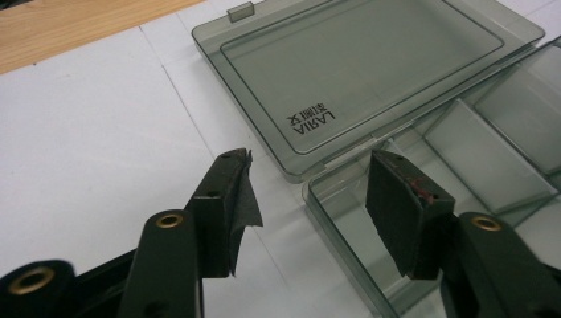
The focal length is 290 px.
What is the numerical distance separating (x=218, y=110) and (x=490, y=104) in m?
0.18

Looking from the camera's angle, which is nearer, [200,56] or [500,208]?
[500,208]

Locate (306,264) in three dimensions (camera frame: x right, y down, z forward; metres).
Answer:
(0.014, 0.057, 0.156)

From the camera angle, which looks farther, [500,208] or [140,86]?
[140,86]

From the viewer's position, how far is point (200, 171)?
17.8 cm

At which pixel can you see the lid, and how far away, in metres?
[371, 60], 0.215 metres

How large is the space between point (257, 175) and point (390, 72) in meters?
0.12

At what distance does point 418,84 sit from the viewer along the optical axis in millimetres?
206

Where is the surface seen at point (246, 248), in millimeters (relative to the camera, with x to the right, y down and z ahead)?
(-19, 49, 159)

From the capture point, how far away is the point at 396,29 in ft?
0.75

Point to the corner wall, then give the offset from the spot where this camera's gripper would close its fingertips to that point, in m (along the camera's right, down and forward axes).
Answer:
(331, 192), offset (0.021, 0.013, 0.059)

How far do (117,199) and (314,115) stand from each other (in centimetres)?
13.3

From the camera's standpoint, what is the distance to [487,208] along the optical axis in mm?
170

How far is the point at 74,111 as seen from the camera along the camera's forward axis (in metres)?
0.20

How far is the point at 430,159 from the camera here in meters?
0.18

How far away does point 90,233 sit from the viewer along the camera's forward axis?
161 mm

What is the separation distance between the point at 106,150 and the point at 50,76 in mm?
82

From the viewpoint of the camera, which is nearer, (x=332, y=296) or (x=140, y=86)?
(x=332, y=296)

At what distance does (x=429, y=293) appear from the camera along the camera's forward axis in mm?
150
